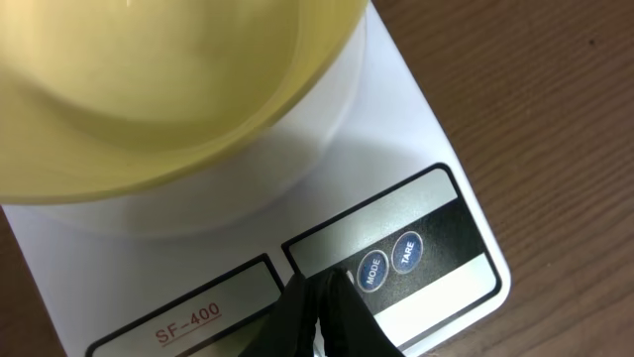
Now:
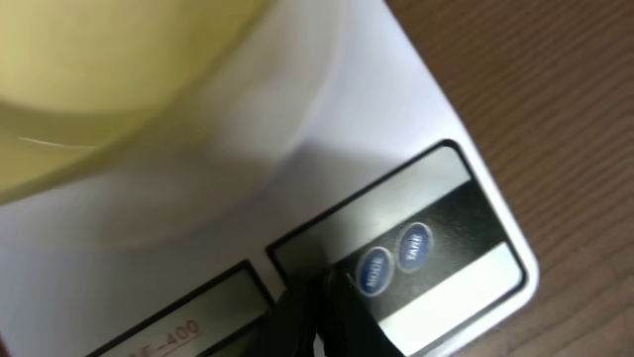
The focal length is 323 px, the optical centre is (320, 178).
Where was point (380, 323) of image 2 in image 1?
[376, 316]
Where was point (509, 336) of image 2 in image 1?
[484, 337]
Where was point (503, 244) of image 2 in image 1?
[483, 255]
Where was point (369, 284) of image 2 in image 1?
[368, 281]
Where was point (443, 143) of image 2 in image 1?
[436, 165]
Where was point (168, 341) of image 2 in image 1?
[192, 320]
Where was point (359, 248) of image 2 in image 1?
[360, 250]
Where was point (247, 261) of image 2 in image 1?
[265, 254]
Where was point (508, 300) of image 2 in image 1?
[484, 304]
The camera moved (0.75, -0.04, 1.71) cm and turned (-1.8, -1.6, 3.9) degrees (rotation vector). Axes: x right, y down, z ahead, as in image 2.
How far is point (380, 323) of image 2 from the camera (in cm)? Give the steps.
Same point in image 1: (376, 316)
Lens distortion: small
Corrected for the turn = (376, 316) rotated by (1.8, 1.6, -3.9) degrees = (393, 301)
Disparity in y = 301 - 323 = -22 px
Pixels from centre = 301 - 178 = 123 px
Depth = (focal length · move down - pixels from centre · move ahead) / disparity = (323 · (-0.04) - 123 · 1.71) / (-22) = (-12.92 - 210.33) / (-22) = -223.25 / (-22) = 10.1 cm
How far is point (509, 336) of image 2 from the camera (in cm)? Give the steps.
Same point in image 1: (484, 337)
Lens distortion: small
Corrected for the turn = (484, 337) rotated by (1.8, 1.6, -3.9) degrees = (503, 315)
Disparity in y = 315 - 336 = -21 px
Pixels from centre = 315 - 178 = 137 px
Depth = (focal length · move down - pixels from centre · move ahead) / disparity = (323 · (-0.04) - 137 · 1.71) / (-21) = (-12.92 - 234.27) / (-21) = -247.19 / (-21) = 11.8 cm
